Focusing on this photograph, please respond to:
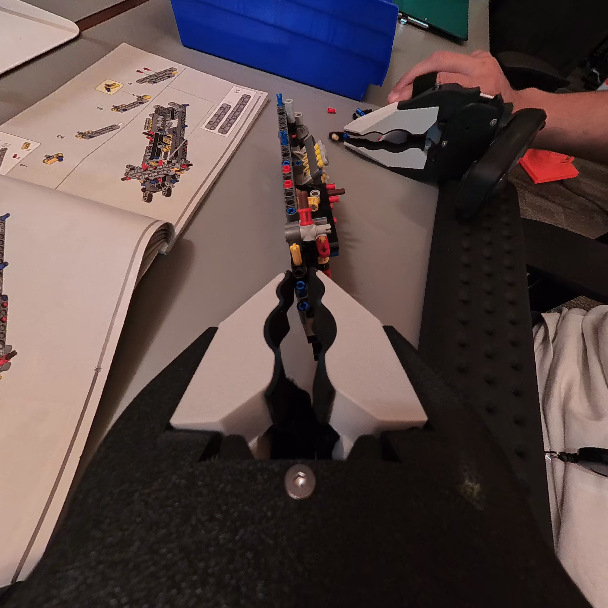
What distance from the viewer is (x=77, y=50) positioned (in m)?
0.31

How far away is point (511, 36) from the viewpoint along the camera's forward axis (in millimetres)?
836

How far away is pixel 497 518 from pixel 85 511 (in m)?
0.08

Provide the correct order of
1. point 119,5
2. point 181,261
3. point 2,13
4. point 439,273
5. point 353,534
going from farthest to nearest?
point 119,5
point 2,13
point 439,273
point 181,261
point 353,534

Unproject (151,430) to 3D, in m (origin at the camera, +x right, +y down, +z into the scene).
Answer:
(-0.037, 0.031, 0.062)

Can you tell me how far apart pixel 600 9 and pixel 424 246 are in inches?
40.85

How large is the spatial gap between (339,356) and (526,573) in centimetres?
5.5

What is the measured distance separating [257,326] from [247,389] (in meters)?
0.03

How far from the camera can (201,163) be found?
0.27 metres

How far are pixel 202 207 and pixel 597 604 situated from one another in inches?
16.27

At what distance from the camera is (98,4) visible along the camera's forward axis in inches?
14.23

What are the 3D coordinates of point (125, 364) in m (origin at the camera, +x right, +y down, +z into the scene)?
(-0.123, 0.042, 0.175)

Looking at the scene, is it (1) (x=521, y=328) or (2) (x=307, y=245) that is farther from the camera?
(1) (x=521, y=328)

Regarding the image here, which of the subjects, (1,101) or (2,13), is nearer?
(1,101)

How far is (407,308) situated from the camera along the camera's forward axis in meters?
0.24

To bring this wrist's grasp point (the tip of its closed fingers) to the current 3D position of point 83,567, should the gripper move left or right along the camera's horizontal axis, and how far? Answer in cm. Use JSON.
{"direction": "left", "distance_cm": 3.4}

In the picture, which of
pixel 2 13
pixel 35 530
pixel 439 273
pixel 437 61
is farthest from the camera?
pixel 2 13

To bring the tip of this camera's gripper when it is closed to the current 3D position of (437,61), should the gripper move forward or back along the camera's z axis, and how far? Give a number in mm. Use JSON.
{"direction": "forward", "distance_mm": 126}

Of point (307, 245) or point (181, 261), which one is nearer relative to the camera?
point (307, 245)

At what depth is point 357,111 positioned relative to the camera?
0.36 meters

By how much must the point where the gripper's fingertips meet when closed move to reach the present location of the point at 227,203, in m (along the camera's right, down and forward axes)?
(-0.075, -0.085, 0.099)

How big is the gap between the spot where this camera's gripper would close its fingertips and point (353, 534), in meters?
0.12

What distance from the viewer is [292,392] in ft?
0.61

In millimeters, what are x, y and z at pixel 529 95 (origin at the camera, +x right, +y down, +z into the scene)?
(261, -242, 296)

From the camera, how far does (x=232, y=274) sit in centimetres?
22.0

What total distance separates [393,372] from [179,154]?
299 millimetres

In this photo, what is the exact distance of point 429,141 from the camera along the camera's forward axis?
291mm
